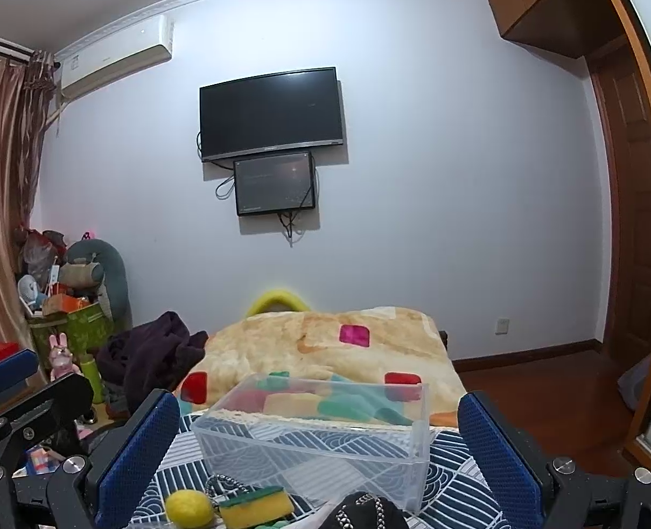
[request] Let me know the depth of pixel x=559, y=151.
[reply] approximately 1.61 metres
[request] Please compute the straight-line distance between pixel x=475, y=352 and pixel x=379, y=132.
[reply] approximately 1.35 metres
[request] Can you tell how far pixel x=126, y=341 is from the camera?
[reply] approximately 0.94 metres
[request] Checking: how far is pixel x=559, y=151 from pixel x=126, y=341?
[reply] approximately 2.41 metres
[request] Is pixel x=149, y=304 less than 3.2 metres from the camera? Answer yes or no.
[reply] yes
